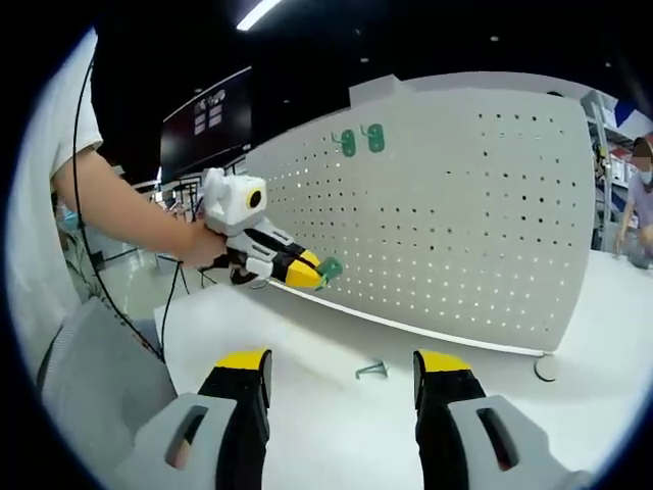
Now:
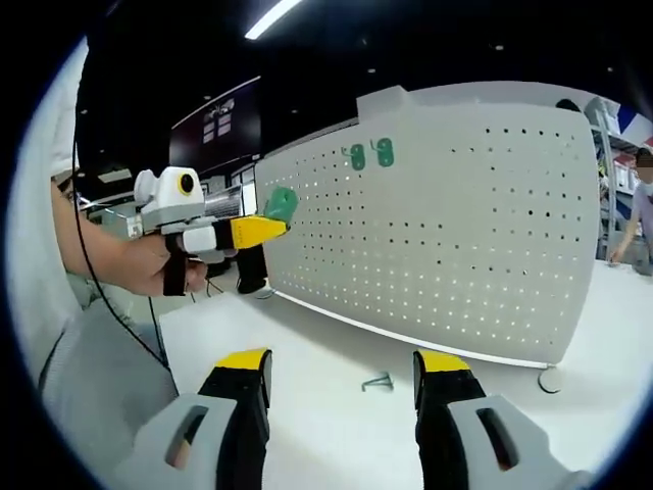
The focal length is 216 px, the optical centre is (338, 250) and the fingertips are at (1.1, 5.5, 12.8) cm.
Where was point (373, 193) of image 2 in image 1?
[365, 179]
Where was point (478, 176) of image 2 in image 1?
[470, 161]
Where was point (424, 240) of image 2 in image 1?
[417, 226]
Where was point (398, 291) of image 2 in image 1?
[391, 277]
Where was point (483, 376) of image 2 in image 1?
[479, 365]
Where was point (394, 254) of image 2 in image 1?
[386, 240]
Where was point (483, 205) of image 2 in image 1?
[476, 191]
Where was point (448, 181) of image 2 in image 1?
[440, 166]
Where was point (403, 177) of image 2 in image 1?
[395, 162]
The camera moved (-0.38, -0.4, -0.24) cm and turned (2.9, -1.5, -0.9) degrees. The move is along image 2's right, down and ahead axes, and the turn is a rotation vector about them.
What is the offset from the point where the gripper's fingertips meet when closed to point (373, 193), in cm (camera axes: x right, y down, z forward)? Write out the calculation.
Same point in image 1: (365, 179)
Lens distortion: small
Corrected for the turn = (365, 179) rotated by (-2.9, 1.5, 0.9) degrees = (371, 191)
Shift in x = 371 - 373 = -2 px, too small to triangulate
Estimated depth ≈ 32.8 cm
Right of the camera ≈ 5.5 cm
Down from the camera ≈ -9.0 cm
From the fingertips = (right, down, depth) - fingertips = (5.5, -9.0, 32.8) - (1.1, 5.5, 12.8) = (4.4, -14.5, 20.0) cm
If I closed now, would that point be between the fingertips? no
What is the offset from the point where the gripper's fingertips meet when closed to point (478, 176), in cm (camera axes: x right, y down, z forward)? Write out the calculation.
Same point in image 1: (470, 161)
Lens distortion: too large to triangulate
Estimated depth ≈ 22.1 cm
Right of the camera ≈ 17.6 cm
Down from the camera ≈ -9.5 cm
From the fingertips = (right, down, depth) - fingertips = (17.6, -9.5, 22.1) - (1.1, 5.5, 12.8) = (16.5, -15.0, 9.3) cm
If I closed now, would that point be between the fingertips? no
